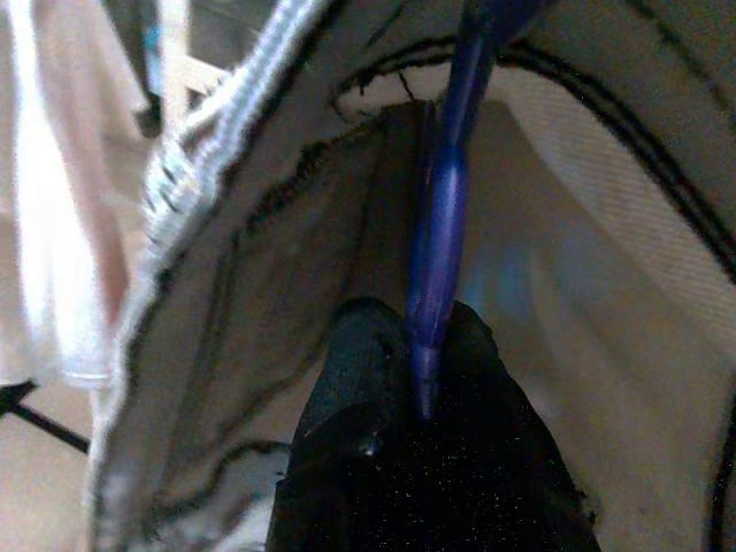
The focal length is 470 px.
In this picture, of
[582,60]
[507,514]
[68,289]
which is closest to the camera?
[507,514]

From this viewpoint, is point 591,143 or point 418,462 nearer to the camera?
point 418,462

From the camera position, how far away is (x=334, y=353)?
71 mm

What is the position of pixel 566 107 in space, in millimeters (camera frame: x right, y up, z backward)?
(35, 30, -83)

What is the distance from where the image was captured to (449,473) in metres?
0.059

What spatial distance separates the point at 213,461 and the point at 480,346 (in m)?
0.066

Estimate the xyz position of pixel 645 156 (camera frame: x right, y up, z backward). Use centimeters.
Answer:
(4.9, 2.1, -8.2)

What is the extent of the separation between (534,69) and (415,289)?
4.6cm

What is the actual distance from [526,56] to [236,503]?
0.362ft

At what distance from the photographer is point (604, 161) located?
86 mm

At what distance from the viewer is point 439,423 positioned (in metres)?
0.064

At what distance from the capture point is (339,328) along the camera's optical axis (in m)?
0.074

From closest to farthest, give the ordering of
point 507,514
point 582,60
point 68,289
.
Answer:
point 507,514 < point 582,60 < point 68,289

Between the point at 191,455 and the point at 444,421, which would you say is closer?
the point at 444,421

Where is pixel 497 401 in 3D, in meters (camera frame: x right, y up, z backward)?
(0.018, -0.018, -0.064)

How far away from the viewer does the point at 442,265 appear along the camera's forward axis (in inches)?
2.53

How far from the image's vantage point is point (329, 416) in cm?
6.3

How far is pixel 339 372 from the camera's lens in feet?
0.223

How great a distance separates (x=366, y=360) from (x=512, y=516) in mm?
27

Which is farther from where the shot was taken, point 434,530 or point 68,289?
point 68,289

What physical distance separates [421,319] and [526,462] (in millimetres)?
23

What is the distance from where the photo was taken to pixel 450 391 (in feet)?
0.219
